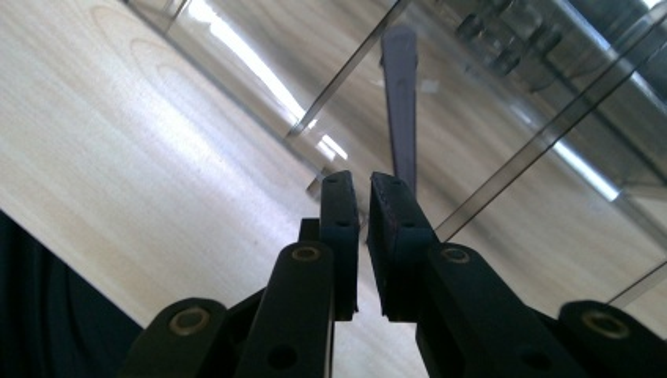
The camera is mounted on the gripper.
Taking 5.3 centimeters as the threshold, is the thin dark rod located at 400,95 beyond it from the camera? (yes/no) Yes.
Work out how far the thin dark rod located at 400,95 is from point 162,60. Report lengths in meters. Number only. 0.152
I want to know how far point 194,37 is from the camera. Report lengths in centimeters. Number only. 20.0
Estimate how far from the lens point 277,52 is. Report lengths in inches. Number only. 7.8
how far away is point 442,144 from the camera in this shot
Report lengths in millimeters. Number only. 198
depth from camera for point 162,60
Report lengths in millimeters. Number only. 202
